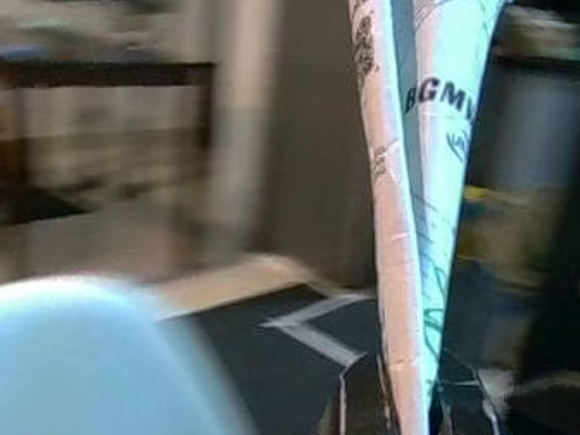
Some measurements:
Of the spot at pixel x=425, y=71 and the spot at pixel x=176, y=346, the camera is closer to the spot at pixel x=425, y=71.
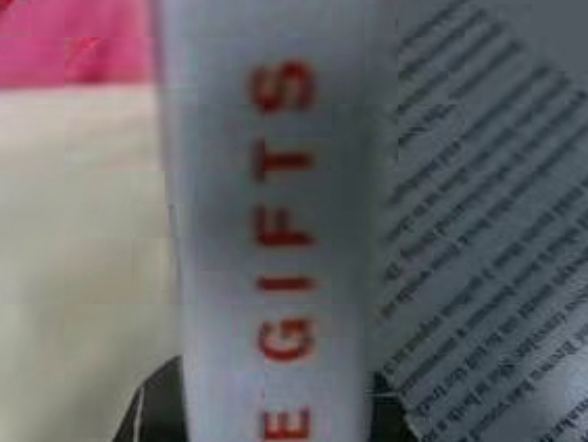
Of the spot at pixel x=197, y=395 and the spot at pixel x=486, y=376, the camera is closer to the spot at pixel x=197, y=395.
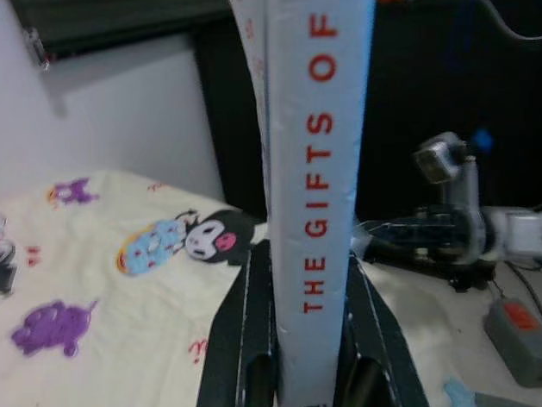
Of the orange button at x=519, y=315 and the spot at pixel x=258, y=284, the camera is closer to the spot at pixel x=258, y=284.
